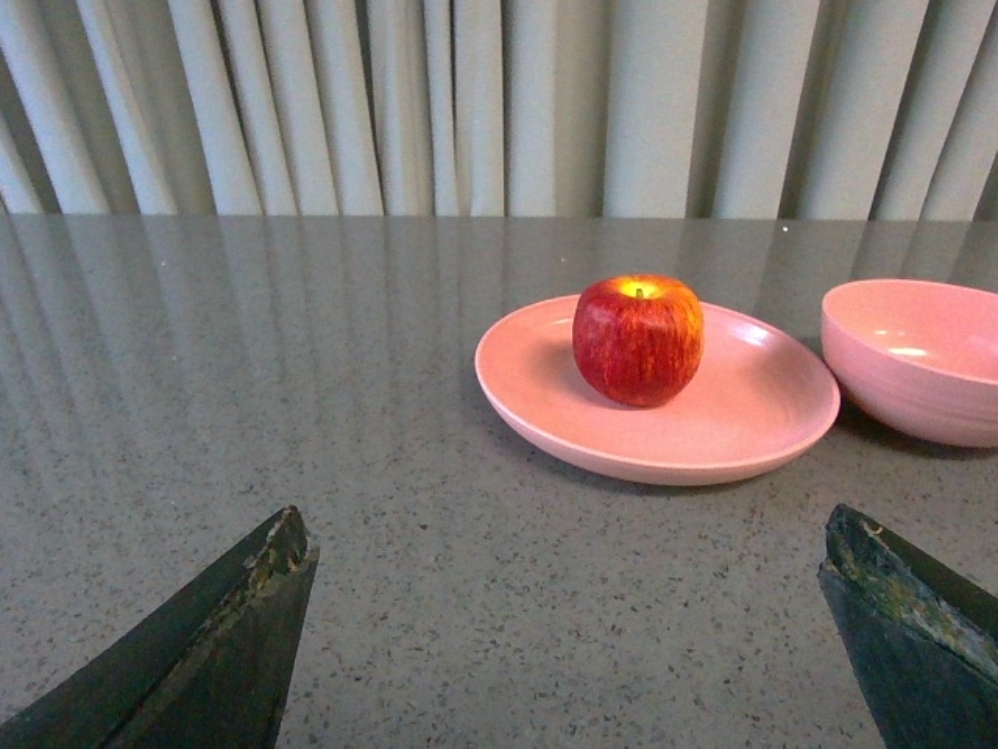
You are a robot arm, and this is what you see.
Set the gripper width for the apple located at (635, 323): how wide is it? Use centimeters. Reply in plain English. Measured across, the apple located at (635, 323) comes to 6.7 centimeters.
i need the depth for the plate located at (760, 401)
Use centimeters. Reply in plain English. From the viewpoint of this photo, the plate located at (760, 401) is 35.1 centimeters away.
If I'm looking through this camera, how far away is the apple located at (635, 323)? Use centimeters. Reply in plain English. The depth of the apple located at (635, 323) is 31.0 centimeters.
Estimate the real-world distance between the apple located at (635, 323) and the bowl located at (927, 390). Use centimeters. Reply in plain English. The distance of the apple located at (635, 323) from the bowl located at (927, 390) is about 13.7 centimeters.
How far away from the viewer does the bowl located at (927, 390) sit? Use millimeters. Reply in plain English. The z-distance from the camera to the bowl located at (927, 390) is 285 millimeters.
